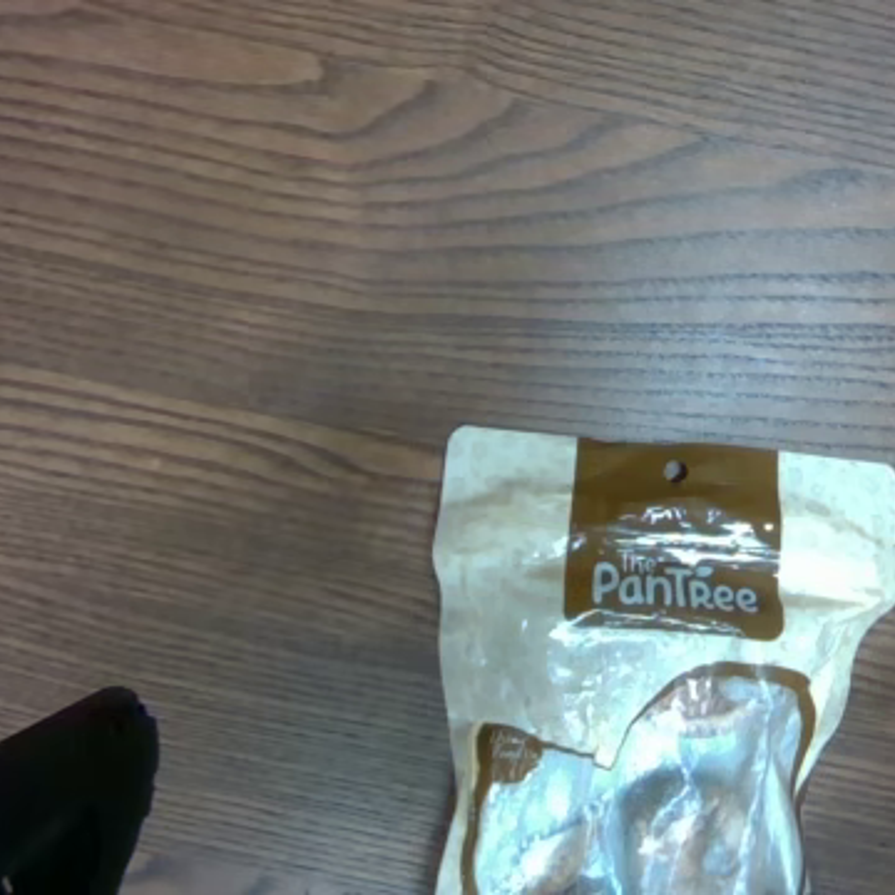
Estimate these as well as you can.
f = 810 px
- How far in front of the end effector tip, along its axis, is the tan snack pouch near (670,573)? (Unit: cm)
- 14.6cm
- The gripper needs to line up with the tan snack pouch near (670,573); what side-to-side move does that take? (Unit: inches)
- right: 1.3in
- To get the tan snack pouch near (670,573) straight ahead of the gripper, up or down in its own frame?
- down
